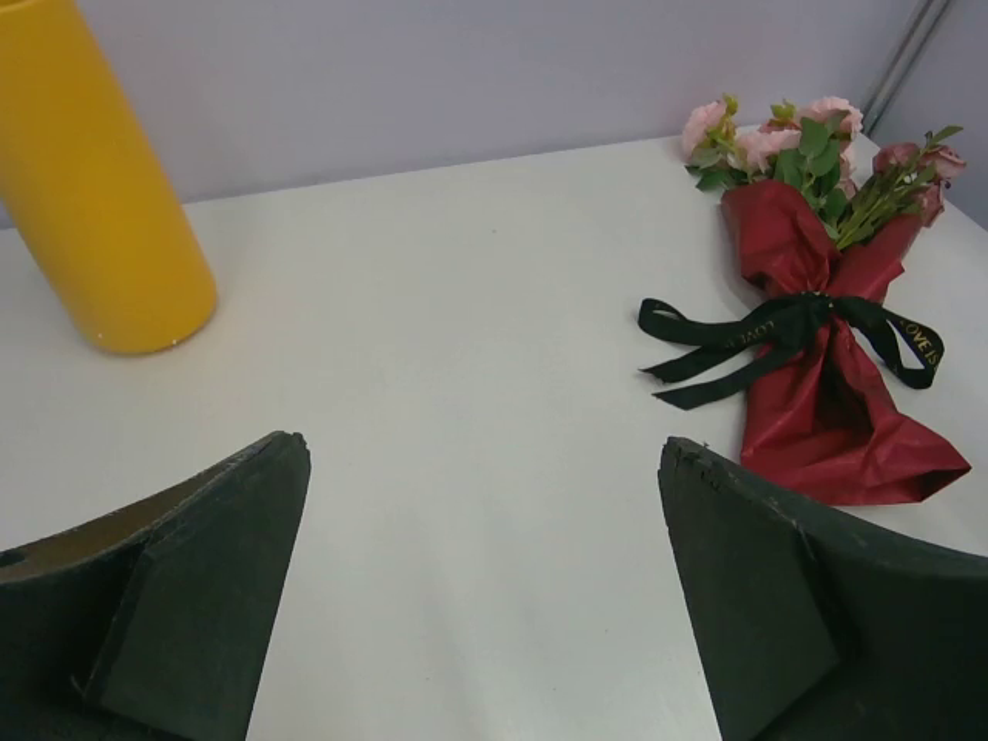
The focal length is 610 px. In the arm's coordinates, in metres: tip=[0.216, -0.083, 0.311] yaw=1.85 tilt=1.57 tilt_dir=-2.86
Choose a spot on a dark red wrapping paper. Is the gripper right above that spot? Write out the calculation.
Dark red wrapping paper: pixel (828, 436)
Where the gripper would land: (459, 704)
Offset right in the image ≈ 0.284 m
Offset up in the image ≈ 0.184 m
Image right, in the arm's axes = (cos(yaw), sin(yaw)) = (cos(1.85), sin(1.85)) = (-0.276, 0.961)
Image up, in the arm's axes = (-sin(yaw), cos(yaw)) = (-0.961, -0.276)
Move = offset right × image right + offset up × image up = 0.284 × (-0.276, 0.961) + 0.184 × (-0.961, -0.276) = (-0.255, 0.222) m
New position = tip + move = (0.216, -0.083) + (-0.255, 0.222) = (-0.039, 0.139) m
Distance to move = √((-0.255)² + 0.222²) = 0.338 m
Lined up (within 0.02 m)? 0.338 ≥ 0.02, so no
